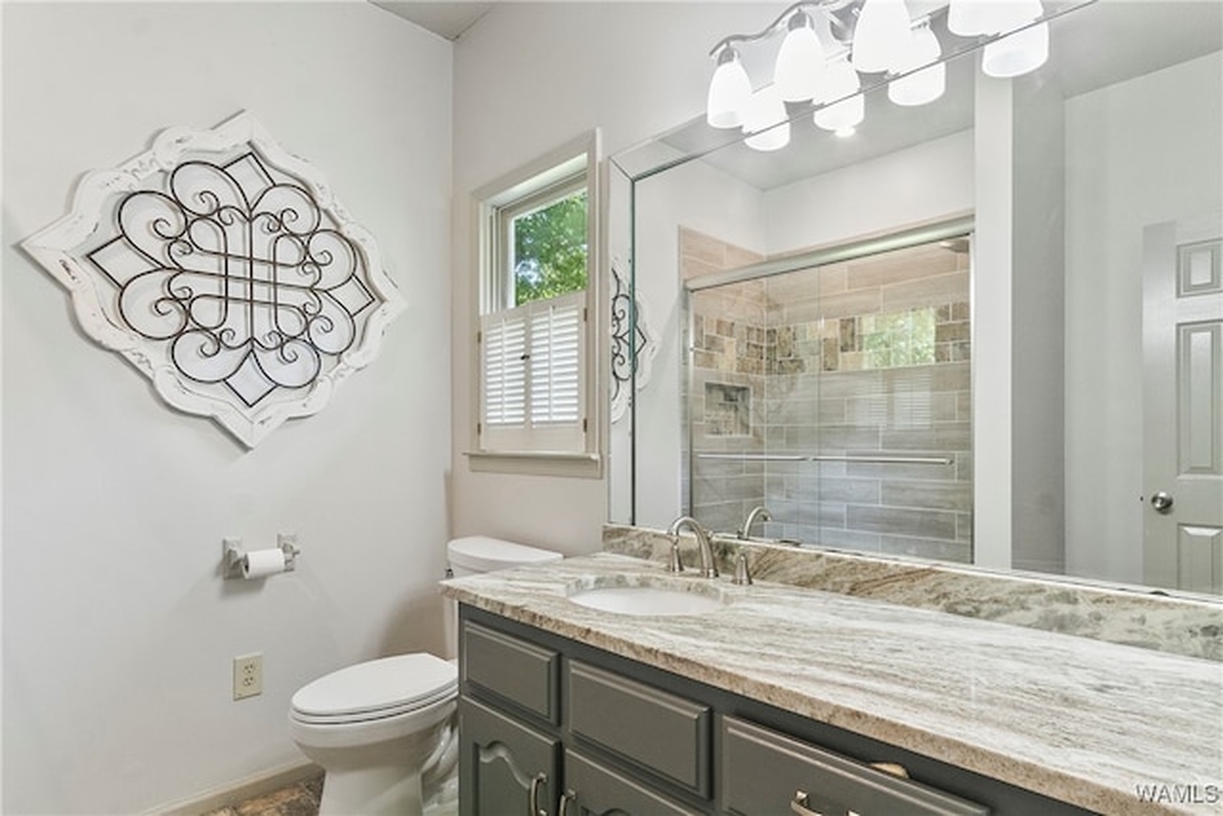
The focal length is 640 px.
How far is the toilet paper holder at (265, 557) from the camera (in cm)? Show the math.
Edge pixels: (222, 559), (299, 553)
Physical span ≈ 24.5 cm
Span in the image = √((299 - 222)² + (559 - 553)²) = 77 px
Distance = focal length · physical span / span in the image = 640 · 24.5 / 77 = 203.6 cm
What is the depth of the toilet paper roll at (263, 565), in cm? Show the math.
Edge pixels: (241, 566), (286, 559)
Physical span ≈ 14.0 cm
Span in the image = √((286 - 241)² + (566 - 559)²) = 46 px
Distance = focal length · physical span / span in the image = 640 · 14.0 / 46 = 194.8 cm
